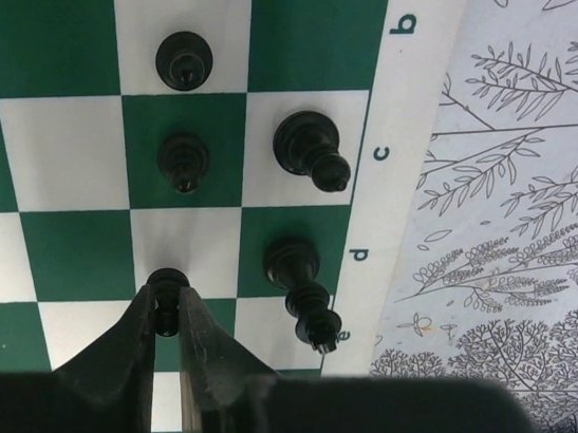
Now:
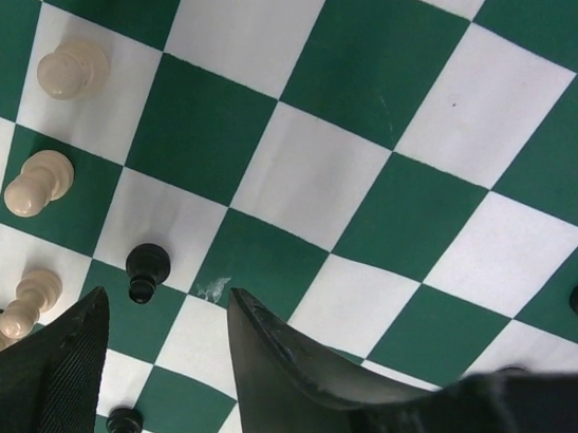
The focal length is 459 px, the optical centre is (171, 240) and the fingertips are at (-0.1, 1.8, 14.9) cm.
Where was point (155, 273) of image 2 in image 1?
out of view
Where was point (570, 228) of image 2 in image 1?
[96, 98]
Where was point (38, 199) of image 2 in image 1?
out of view
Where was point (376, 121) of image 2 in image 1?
out of view
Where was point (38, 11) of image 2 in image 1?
out of view
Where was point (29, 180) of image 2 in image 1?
out of view
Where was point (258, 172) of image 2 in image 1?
out of view
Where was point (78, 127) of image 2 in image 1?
out of view
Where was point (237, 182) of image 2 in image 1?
out of view
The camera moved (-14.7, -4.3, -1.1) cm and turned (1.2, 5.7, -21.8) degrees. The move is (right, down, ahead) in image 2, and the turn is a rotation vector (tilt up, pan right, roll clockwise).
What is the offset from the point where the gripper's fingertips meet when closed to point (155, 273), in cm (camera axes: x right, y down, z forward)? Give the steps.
In image 1: out of view, so can't triangulate
Depth: about 15.5 cm
Right of the camera = (x - centre x) * depth / focal length = (155 - 171) * 15.5 / 459 = -0.5 cm
Down from the camera = (y - centre y) * depth / focal length = (273 - 240) * 15.5 / 459 = 1.1 cm
From the fingertips = (right, down, depth) - fingertips = (-0.5, 1.1, 15.5) - (-0.1, 1.8, 14.9) = (-0.4, -0.7, 0.6) cm
Would the fingertips close on that exact spot? maybe
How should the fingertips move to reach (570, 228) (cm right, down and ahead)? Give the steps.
In image 1: (96, 98)
Lens distortion: small
Without the rotation = (96, 98) rotated by (-1.2, -5.7, 21.8) degrees = (107, 80)
Parallax in x = 107 - 570 = -463 px
Pixels from centre = 107 - 171 = -64 px
Depth = (focal length * move right - pixels from centre * move ahead) / parallax = (459 * (-14.7) - (-64) * (-1.1)) / (-463) = (-6747.3 - 70.4) / (-463) = -6817.7 / (-463) = 14.7 cm
Right of the camera: about 13.0 cm
Down from the camera: about -0.4 cm
From the fingertips = (right, down, depth) - fingertips = (13.0, -0.4, 14.7) - (-0.1, 1.8, 14.9) = (13.1, -2.2, -0.2) cm
Would the fingertips close on that exact spot? no
